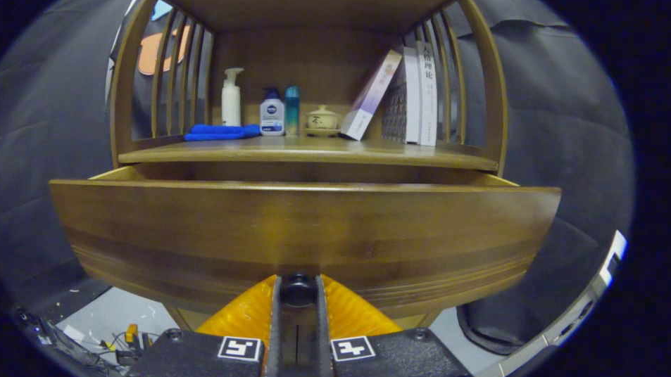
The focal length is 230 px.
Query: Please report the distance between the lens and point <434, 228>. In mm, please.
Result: 140 mm
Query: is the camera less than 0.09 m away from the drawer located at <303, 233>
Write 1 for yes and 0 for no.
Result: 0
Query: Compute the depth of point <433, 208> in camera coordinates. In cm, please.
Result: 13.5 cm
